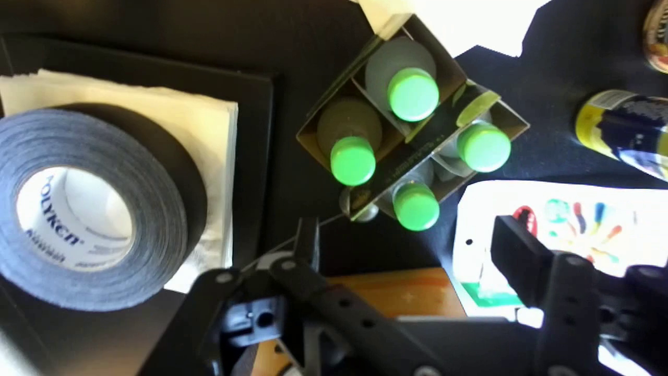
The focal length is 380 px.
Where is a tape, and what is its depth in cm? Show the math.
Position in the image: (103, 196)
Edge pixels: (103, 104), (103, 310)
Apparent size = 310 - 104 = 206 px
Real size ≈ 15.6 cm
Distance from the camera = focal length * real size / apparent size = 380 * 15.6 / 206 = 28.8 cm
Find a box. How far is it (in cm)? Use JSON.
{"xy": [414, 140], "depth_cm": 23.8}
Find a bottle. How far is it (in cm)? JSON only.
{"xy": [402, 89], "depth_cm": 19.4}
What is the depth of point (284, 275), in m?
0.114
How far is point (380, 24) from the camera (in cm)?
33.7
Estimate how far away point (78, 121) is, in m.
0.246
